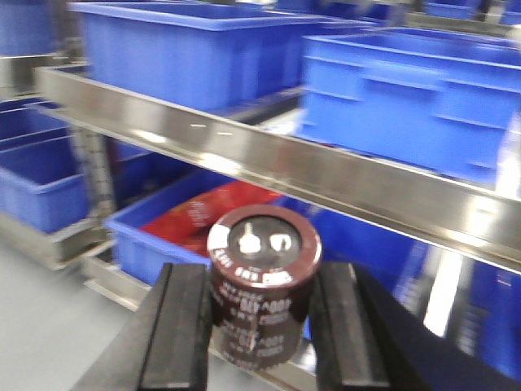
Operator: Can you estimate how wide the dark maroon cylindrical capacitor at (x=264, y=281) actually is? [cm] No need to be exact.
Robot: 3cm
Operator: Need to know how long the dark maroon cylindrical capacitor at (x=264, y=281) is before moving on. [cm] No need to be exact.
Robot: 5cm
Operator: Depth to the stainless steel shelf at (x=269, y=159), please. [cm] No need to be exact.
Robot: 68cm
